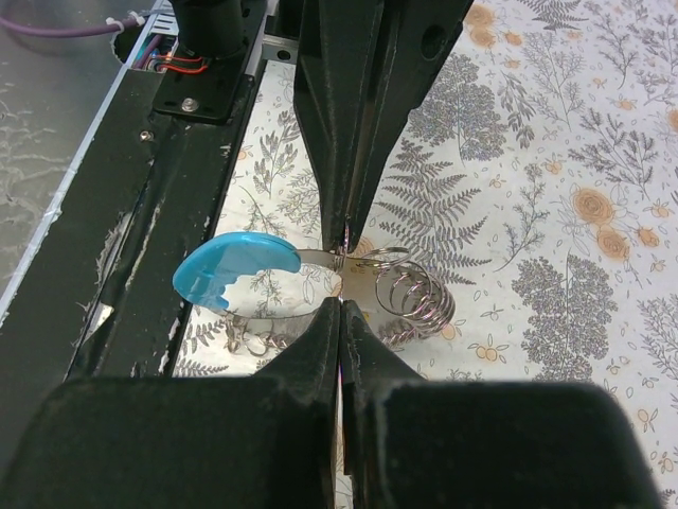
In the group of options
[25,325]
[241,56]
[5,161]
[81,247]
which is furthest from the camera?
[241,56]

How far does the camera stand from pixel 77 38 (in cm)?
41.4

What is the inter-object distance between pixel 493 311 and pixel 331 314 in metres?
0.240

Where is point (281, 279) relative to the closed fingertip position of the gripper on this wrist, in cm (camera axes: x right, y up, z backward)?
(-4.7, 0.3, -17.6)

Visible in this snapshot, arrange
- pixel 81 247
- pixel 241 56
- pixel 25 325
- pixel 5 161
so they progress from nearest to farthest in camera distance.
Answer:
1. pixel 25 325
2. pixel 81 247
3. pixel 5 161
4. pixel 241 56

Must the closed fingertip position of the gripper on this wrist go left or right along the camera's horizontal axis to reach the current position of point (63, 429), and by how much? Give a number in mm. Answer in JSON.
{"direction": "left", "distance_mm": 21}

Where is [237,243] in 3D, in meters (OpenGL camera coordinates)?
(-0.042, 0.006, -0.165)

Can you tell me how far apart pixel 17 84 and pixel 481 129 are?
0.443m

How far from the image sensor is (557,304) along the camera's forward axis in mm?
338

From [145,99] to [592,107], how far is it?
45.9 centimetres

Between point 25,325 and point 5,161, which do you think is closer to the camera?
point 25,325

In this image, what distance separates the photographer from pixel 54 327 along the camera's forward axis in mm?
290

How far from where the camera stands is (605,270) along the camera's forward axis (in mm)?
356

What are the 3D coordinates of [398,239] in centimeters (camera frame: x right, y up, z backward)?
(4.7, 1.7, -35.1)

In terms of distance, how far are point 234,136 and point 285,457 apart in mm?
378

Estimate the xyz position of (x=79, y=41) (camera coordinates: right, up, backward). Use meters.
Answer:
(-0.264, 0.219, -0.412)

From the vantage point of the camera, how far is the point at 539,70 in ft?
1.516

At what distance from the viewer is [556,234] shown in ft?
1.205

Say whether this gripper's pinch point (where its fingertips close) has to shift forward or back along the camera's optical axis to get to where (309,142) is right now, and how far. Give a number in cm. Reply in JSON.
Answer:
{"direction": "forward", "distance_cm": 2.9}

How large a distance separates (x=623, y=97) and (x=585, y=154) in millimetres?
110

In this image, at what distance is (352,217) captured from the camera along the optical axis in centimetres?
15.7

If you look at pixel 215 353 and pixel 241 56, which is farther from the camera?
pixel 241 56

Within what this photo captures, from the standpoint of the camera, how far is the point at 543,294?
341 mm

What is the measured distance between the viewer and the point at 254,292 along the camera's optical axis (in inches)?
12.56

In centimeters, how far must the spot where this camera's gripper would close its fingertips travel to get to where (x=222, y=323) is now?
18.2

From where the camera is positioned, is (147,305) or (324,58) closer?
(324,58)

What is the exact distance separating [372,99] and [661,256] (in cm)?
36.1
